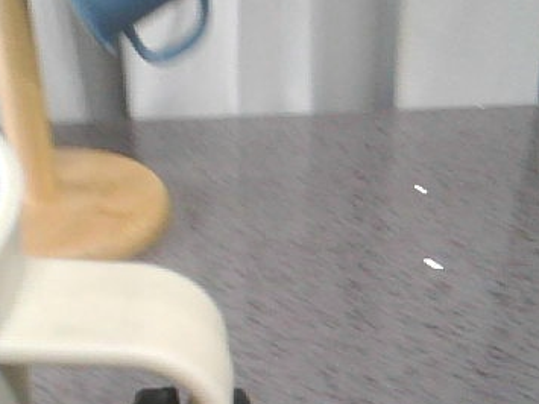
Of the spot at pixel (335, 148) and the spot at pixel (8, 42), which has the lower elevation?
the spot at pixel (335, 148)

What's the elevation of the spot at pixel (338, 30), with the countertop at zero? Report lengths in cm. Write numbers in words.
five centimetres

